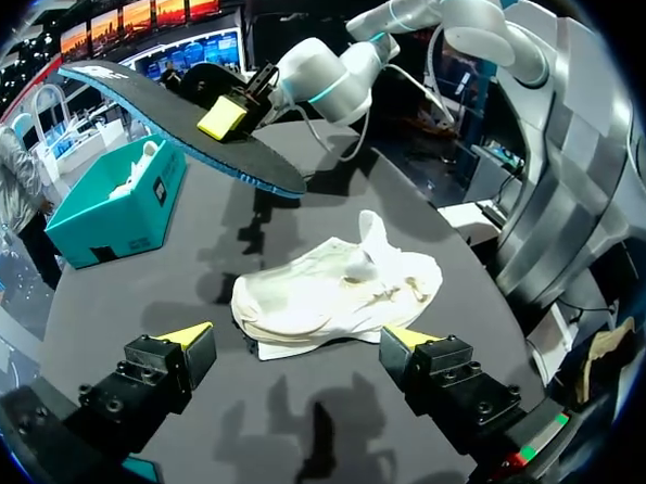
What is the depth value of the spot at (x=256, y=103), in millimeters?
199 mm.

What is the depth value of the spot at (x=287, y=127), in millimeters?
826 mm.

What is the depth value of the spot at (x=467, y=156), in millimeters?
2007 mm.

What is the depth value of the spot at (x=289, y=270), in millimeters?
256 mm.

What is the depth value of the spot at (x=419, y=110), in millimeters?
2952 mm.

What is the depth value of the spot at (x=294, y=347), in millimeters?
257 mm.

Less than 200 mm between the lens and the spot at (x=117, y=314)?
No.

I need the actual distance from the spot at (x=467, y=156) to the spot at (x=117, y=314), not the on-screen one. I need it in millimeters.
2802 mm.

